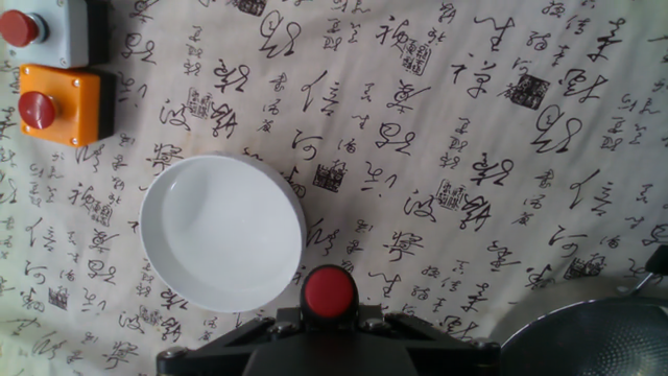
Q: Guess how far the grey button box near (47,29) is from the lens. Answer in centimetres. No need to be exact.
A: 48 cm.
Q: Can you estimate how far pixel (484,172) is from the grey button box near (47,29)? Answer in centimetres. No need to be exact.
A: Approximately 48 cm.
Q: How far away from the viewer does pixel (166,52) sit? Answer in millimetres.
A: It's 532 mm away.
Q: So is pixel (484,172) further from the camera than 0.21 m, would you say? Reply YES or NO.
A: YES
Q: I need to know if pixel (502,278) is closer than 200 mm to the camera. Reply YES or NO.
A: NO
